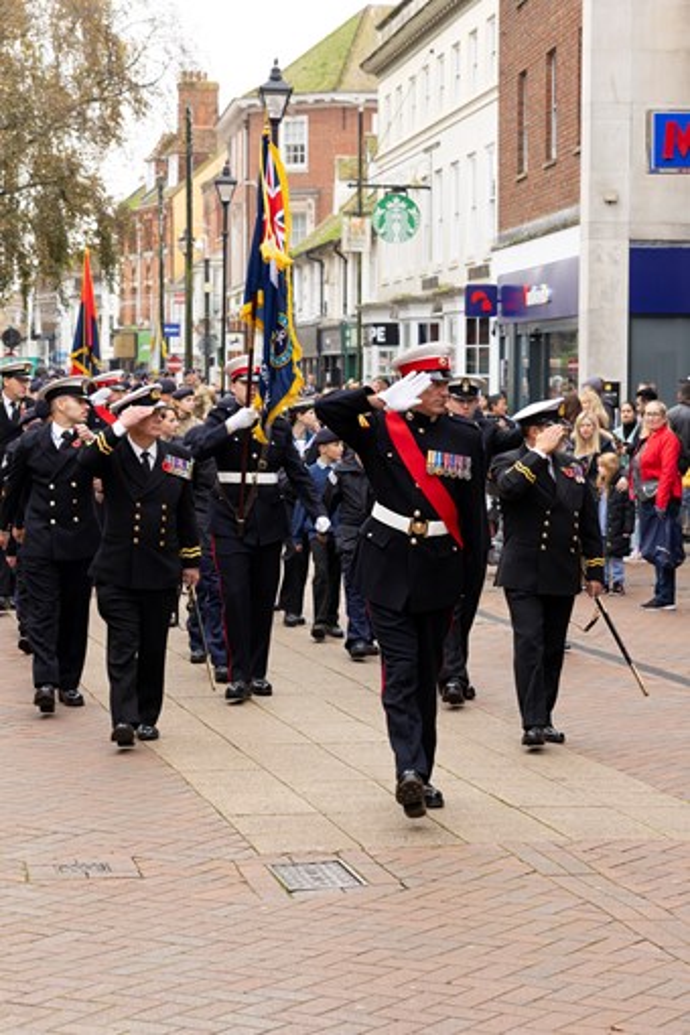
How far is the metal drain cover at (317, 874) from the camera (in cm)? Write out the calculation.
Edges: (275, 879), (359, 874)
Physical size ≈ 32.2 cm
Apparent size = √((359 - 275)² + (879 - 874)²) = 84 px
Focal length ≈ 2180 px
Distance = focal length × physical size / apparent size = 2180 × 32.2 / 84 = 835.7 cm
